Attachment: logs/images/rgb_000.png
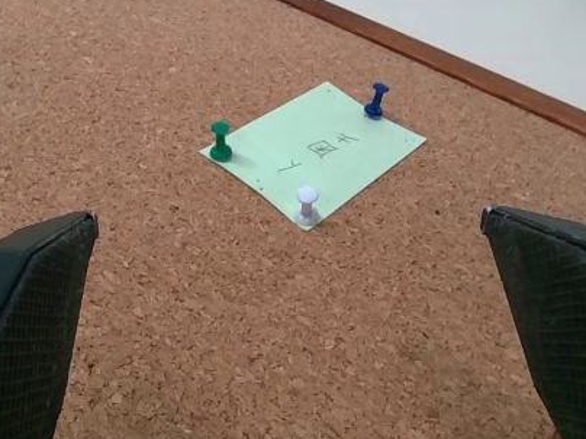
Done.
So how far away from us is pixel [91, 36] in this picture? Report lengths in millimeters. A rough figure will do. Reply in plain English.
It's about 244 mm away.
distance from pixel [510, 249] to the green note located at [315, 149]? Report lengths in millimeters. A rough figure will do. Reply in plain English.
Straight line: 121 mm.
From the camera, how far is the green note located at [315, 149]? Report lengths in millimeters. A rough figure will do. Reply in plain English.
Estimated at 213 mm.
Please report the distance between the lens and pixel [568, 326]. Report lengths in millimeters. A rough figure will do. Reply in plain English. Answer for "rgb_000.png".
I'd say 83 mm.
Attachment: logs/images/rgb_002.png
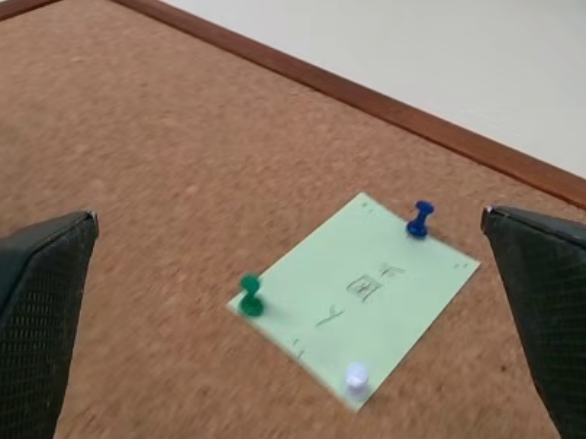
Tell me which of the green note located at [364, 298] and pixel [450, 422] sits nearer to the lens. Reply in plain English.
Pixel [450, 422] is the nearer one.
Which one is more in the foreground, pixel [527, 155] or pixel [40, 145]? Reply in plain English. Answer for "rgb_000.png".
Pixel [40, 145] is in front.
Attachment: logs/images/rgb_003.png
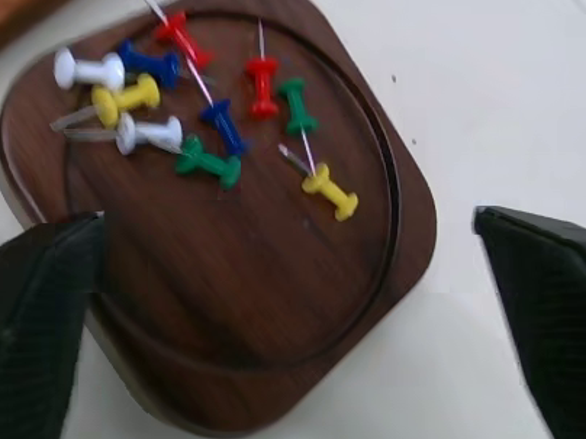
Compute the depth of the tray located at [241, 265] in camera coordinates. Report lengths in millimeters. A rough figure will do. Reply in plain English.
It's 132 mm away.
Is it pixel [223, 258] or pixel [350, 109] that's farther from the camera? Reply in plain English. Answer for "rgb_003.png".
Pixel [350, 109] is the more distant one.
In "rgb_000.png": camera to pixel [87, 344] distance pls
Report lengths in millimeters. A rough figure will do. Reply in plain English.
139 mm, roughly.
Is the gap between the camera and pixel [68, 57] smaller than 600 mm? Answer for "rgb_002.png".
Yes.
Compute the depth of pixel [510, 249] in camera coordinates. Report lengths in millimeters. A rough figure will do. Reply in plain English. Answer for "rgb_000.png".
Maybe 100 mm.
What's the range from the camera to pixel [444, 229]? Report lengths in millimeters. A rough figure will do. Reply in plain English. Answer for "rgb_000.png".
Pixel [444, 229] sits about 195 mm away.
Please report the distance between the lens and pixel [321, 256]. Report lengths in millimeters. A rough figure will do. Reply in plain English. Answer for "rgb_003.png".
Somewhere near 144 mm.
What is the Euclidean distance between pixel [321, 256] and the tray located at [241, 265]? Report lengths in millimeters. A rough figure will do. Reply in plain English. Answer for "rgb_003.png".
About 23 mm, straight-line.
